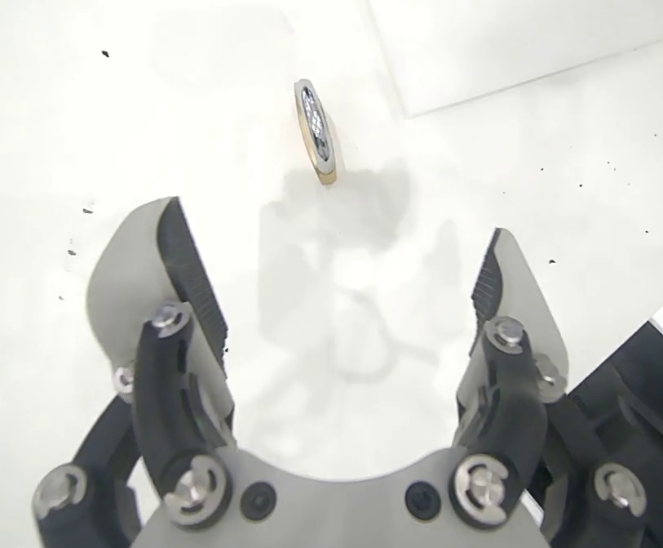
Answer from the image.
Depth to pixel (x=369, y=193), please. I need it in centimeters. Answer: 20.1
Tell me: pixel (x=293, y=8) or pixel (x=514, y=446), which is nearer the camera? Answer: pixel (x=514, y=446)
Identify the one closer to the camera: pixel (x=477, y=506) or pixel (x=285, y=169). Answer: pixel (x=477, y=506)
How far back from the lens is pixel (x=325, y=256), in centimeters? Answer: 20.8
